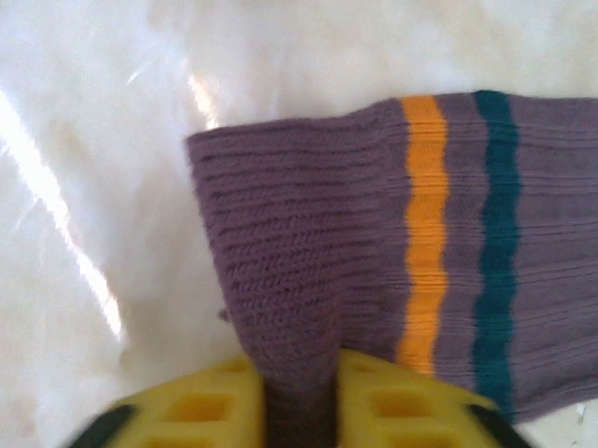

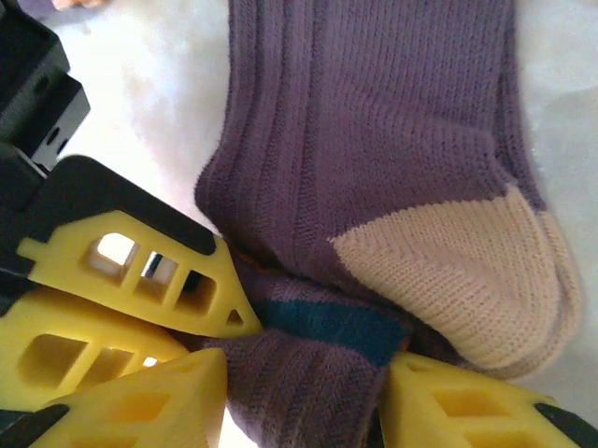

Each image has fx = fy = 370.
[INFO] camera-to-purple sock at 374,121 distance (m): 0.094
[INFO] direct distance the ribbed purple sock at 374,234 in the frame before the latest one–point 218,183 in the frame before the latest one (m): 0.037
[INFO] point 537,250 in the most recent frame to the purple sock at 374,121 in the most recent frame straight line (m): 0.048
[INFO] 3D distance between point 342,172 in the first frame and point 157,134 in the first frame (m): 0.042
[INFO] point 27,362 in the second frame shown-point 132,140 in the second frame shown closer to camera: point 27,362 in the second frame shown
